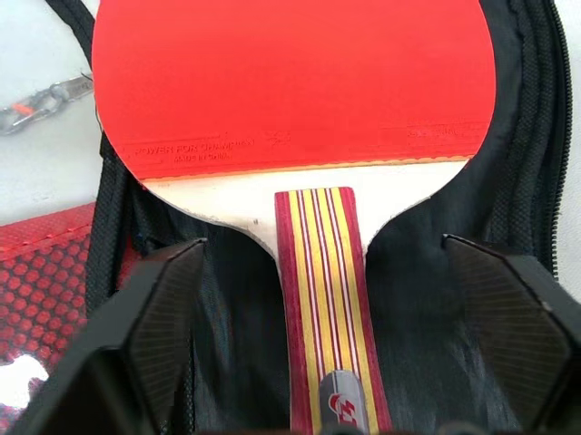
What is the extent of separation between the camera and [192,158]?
12.3 cm

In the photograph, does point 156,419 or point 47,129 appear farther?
point 47,129

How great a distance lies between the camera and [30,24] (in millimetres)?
165

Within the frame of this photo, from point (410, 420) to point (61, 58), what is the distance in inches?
8.15

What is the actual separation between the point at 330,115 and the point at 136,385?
9.5cm

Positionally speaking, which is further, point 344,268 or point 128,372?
point 344,268

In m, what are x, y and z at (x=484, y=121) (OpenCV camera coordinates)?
(0.073, -0.035, 0.130)

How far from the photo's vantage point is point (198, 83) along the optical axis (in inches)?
4.86

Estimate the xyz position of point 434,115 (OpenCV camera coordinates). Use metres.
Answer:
(0.054, -0.037, 0.128)

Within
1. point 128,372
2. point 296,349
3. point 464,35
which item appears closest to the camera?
point 128,372

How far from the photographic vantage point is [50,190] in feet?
0.487

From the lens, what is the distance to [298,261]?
10.8 cm

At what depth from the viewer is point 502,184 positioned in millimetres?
143

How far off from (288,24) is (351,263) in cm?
8.1

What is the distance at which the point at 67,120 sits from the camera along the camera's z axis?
15.7 centimetres

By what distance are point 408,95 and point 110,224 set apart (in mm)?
117

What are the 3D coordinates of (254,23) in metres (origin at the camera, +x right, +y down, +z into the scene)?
(-0.010, -0.065, 0.118)

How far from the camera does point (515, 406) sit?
0.074 metres

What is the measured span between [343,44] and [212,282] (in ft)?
0.313

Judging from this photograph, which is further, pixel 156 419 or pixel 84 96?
pixel 84 96

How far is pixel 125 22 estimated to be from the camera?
0.120m

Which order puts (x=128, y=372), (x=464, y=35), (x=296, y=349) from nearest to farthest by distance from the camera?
(x=128, y=372) < (x=296, y=349) < (x=464, y=35)

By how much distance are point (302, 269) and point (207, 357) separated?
4.8cm
